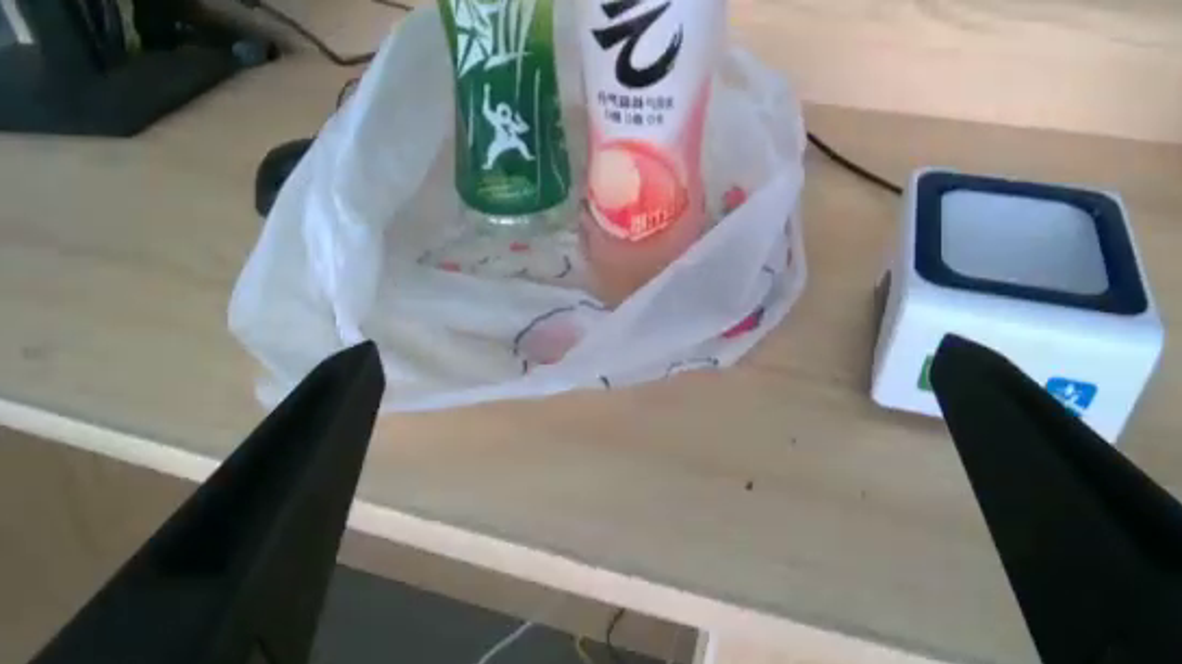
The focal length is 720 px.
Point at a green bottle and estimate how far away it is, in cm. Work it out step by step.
Location: (495, 126)
Endpoints: (456, 114), (560, 105)
Apparent span = √((560 − 456)² + (114 − 105)²) = 104 px
Physical span ≈ 5.7 cm
Depth = focal length × physical span ÷ apparent span = 720 × 5.7 ÷ 104 = 39.5 cm
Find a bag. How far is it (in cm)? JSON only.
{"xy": [476, 313], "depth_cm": 35.9}
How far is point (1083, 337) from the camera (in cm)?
27.3
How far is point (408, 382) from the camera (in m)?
0.29
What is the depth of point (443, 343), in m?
0.33
